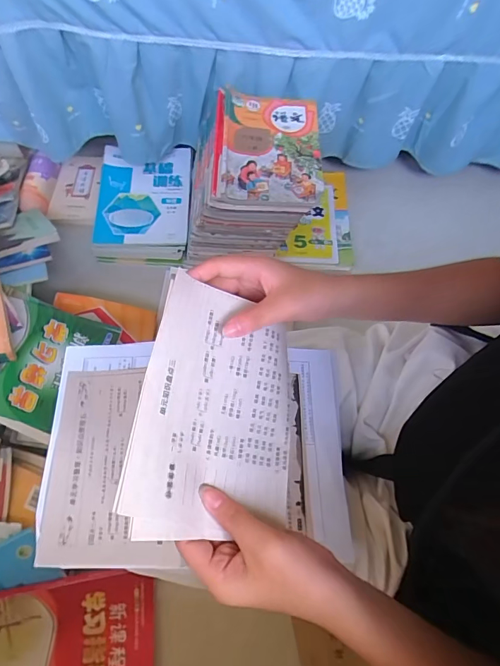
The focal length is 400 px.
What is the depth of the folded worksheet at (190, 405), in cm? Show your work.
Edges: (185, 269), (176, 541)
True size ≈ 20.7 cm
Size in the image = √((185 − 176)² + (541 − 269)²) = 272 px
Depth = focal length × true size / size in the image = 400 × 20.7 / 272 = 30.4 cm
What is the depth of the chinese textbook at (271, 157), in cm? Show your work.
Edges: (264, 97), (264, 209)
True size ≈ 21.2 cm
Size in the image = 209 − 97 = 112 px
Depth = focal length × true size / size in the image = 400 × 21.2 / 112 = 75.7 cm
